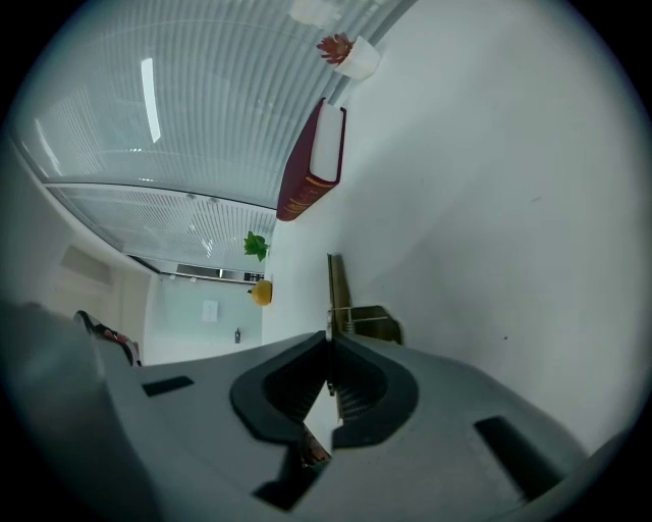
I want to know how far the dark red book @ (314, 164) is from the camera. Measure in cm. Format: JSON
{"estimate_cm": 17.2}
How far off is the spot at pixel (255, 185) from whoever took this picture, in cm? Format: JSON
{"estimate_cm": 49.2}
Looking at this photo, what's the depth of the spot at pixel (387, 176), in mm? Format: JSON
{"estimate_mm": 118}
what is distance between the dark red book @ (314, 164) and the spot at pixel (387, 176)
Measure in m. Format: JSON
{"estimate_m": 0.098}
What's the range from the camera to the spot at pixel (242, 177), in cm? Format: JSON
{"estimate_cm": 45.5}
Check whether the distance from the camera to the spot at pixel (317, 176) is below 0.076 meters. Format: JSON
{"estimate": false}
